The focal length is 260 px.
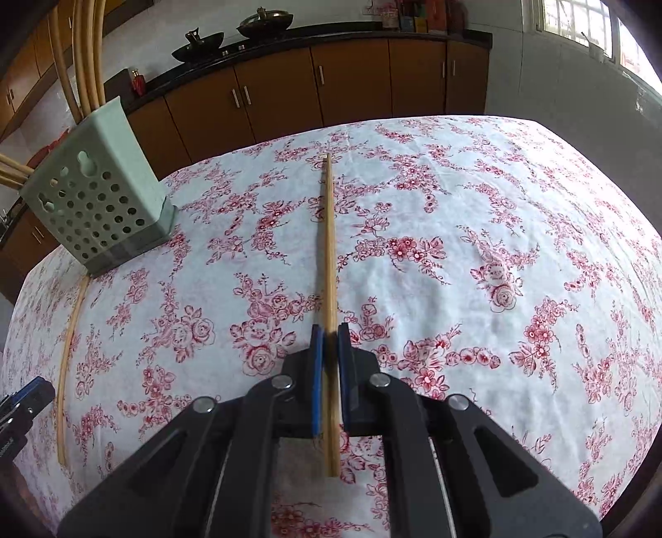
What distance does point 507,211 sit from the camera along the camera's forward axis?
0.17m

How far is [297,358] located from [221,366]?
6.1 cm

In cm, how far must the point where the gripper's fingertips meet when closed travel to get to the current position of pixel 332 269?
4.4

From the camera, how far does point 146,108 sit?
82.4cm

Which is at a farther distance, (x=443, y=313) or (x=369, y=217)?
(x=369, y=217)

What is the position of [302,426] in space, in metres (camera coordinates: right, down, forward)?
(-0.008, 0.047, 0.066)

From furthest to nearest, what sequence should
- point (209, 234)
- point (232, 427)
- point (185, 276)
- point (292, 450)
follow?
point (209, 234) > point (185, 276) > point (292, 450) > point (232, 427)

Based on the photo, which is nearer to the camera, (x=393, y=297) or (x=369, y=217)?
(x=393, y=297)

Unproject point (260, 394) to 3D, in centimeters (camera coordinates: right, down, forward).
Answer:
(-2.2, 3.9, 7.2)

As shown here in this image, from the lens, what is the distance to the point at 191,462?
0.04 metres

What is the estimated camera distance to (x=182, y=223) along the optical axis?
21.6 centimetres

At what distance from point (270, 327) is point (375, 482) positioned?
101 mm

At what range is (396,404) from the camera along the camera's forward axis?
6.7 centimetres

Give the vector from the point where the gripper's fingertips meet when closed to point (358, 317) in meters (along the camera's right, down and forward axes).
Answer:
(0.014, -0.011, 0.009)

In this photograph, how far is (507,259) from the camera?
146 millimetres

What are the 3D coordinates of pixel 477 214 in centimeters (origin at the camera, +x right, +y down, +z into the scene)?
(11.7, -4.5, 17.6)

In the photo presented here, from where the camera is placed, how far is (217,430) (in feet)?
0.20

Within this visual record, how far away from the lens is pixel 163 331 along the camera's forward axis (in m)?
0.14

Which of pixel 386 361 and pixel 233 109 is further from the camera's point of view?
pixel 233 109

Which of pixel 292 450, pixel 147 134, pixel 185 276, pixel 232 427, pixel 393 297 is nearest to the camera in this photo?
pixel 232 427

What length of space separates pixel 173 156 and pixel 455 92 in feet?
5.60

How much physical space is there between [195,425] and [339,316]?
0.10 meters

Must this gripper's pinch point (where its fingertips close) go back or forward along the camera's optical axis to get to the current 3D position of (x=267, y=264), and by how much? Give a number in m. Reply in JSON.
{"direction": "forward", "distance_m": 0.040}

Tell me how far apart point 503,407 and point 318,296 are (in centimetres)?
12.2

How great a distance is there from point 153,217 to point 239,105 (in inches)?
45.96

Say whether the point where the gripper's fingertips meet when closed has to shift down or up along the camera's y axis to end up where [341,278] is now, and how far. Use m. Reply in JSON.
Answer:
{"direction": "up", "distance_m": 0.031}

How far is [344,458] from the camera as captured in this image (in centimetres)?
9.3
